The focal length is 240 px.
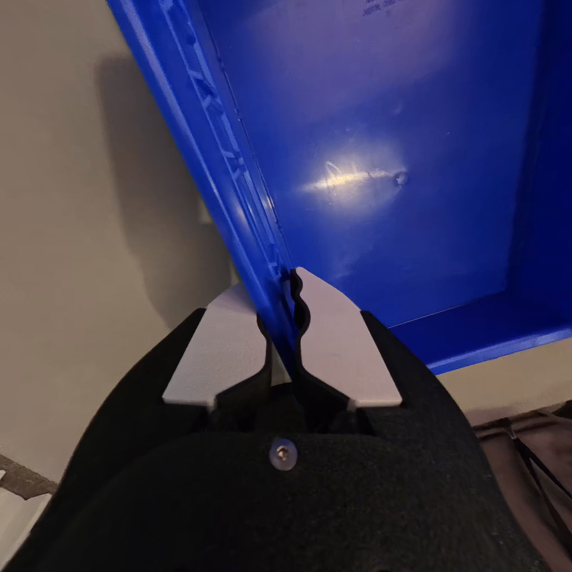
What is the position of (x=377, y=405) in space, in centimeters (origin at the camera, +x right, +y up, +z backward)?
(2.4, -3.1, -6.3)

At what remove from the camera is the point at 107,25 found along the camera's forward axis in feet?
0.398

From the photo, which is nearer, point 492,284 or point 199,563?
point 199,563

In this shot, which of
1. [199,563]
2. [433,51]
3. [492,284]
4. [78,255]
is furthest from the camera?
[492,284]

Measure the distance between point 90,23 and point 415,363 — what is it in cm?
21.4

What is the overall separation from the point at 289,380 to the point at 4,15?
1.000ft

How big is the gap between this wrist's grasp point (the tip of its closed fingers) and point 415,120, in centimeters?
12.6

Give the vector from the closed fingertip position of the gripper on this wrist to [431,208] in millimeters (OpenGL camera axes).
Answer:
(109, 49, -33)

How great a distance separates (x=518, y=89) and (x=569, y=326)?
16.6 cm

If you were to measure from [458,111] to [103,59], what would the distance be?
0.675 feet

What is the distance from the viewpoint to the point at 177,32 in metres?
0.076

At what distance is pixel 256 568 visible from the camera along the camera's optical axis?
3.6 centimetres

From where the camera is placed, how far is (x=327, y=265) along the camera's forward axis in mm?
191

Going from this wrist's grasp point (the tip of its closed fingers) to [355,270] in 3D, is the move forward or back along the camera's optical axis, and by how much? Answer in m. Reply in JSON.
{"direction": "forward", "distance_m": 0.051}

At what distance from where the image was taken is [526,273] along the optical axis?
0.198 m

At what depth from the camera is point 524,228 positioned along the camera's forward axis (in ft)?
0.621

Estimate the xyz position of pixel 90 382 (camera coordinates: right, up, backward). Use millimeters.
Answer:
(-191, -95, -234)

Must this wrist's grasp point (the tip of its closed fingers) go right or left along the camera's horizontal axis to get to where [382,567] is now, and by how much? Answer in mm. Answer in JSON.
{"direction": "right", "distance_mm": 16}

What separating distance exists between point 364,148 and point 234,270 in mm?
125

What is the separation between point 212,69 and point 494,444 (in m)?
0.507

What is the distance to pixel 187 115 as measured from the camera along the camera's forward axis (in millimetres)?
70

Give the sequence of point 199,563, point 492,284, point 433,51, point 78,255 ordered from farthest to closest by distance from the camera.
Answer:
point 492,284 > point 78,255 > point 433,51 > point 199,563

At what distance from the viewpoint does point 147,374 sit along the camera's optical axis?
0.226 ft

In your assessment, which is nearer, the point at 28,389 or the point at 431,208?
the point at 431,208

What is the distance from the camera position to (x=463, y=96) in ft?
0.480

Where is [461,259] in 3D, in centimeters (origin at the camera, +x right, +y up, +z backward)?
(14.6, 2.2, -19.9)

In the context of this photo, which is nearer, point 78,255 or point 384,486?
point 384,486
